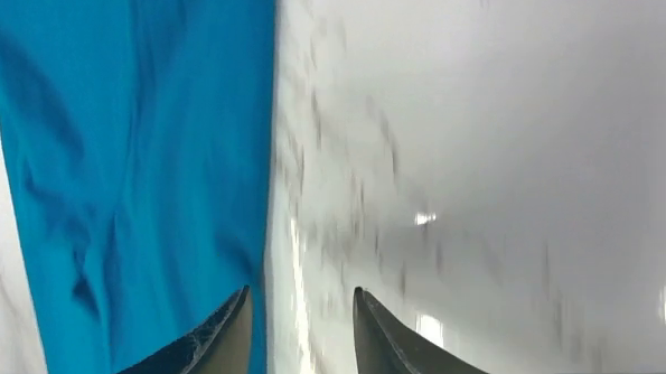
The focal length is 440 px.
What lateral offset separates the blue fabric at x=131, y=76 from the gripper's fingertips (inches)? Answer in a sentence.
The left-right offset of the blue fabric at x=131, y=76 with respect to the end effector is 3.3 in to the left.
Along the gripper's forward direction, how far do the fingertips have left to the blue fabric at x=131, y=76 (inches)? Answer in a sentence.
Ignoring sideways offset, the blue fabric at x=131, y=76 is ahead of the fingertips along the gripper's pointing direction by 4.8 in.
